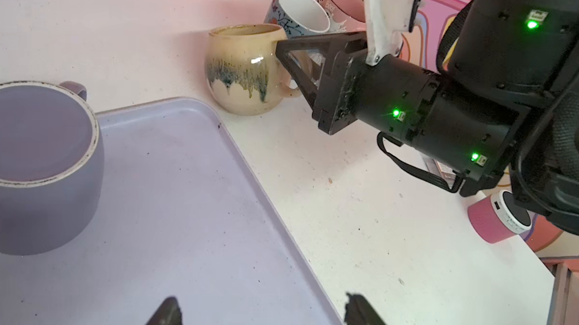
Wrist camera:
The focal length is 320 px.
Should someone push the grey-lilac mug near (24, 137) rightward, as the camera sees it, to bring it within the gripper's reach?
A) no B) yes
B
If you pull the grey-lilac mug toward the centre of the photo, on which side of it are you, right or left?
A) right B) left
A
